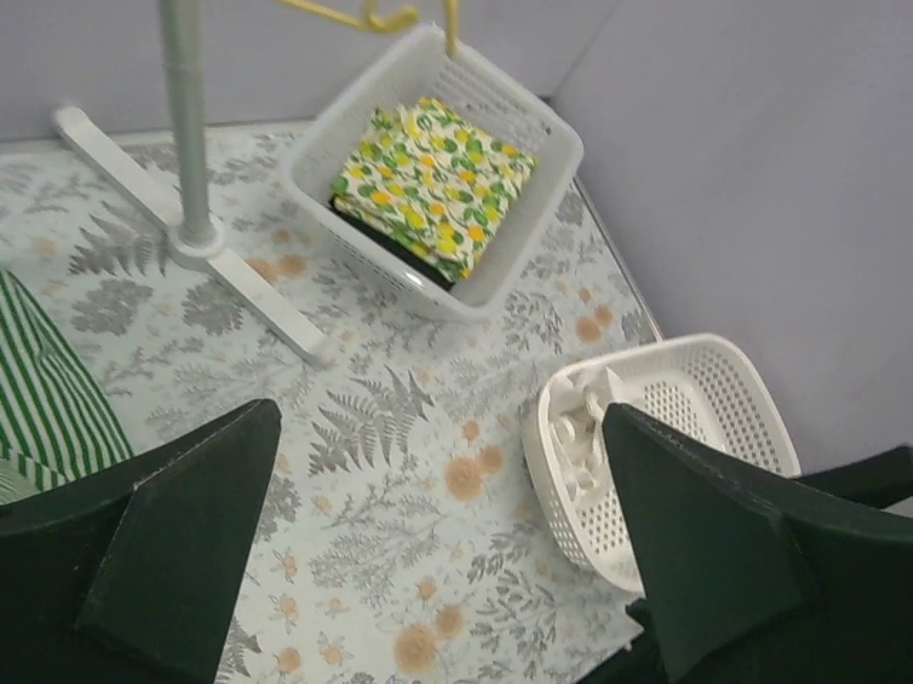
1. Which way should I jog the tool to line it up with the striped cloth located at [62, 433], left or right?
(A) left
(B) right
A
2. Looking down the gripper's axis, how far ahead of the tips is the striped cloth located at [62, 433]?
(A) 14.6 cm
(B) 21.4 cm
A
